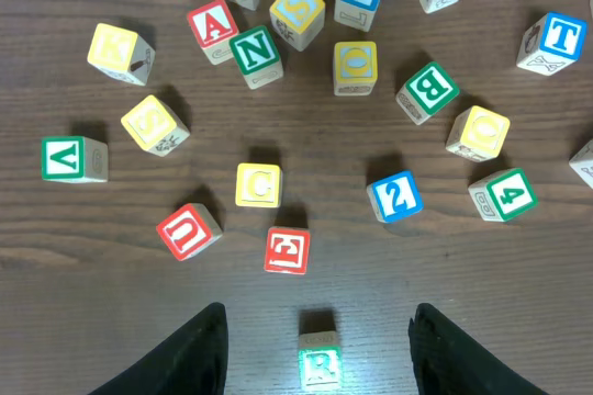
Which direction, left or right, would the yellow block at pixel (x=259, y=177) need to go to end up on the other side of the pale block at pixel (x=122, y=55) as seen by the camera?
left
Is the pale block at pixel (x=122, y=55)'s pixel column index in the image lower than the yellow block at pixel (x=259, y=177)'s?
yes
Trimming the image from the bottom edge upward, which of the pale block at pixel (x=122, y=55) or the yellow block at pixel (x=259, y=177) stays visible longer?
the pale block
